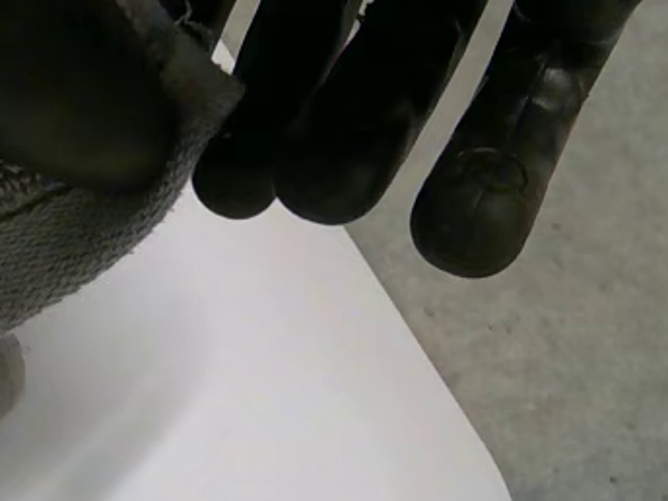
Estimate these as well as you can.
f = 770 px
<question>depth of the point at (101,432)
A. 11.2 centimetres
B. 23.2 centimetres</question>
<answer>B. 23.2 centimetres</answer>
<question>Which is at a greater distance from the camera, the point at (265,362) or the point at (601,498)?
A. the point at (265,362)
B. the point at (601,498)</question>
<answer>B. the point at (601,498)</answer>
<question>Of the two, the point at (177,356) and the point at (653,373), which one is farther back?
A. the point at (653,373)
B. the point at (177,356)</question>
<answer>A. the point at (653,373)</answer>
<question>The point at (228,377) is how far from the camera?
A. 54.0 centimetres
B. 31.8 centimetres</question>
<answer>B. 31.8 centimetres</answer>
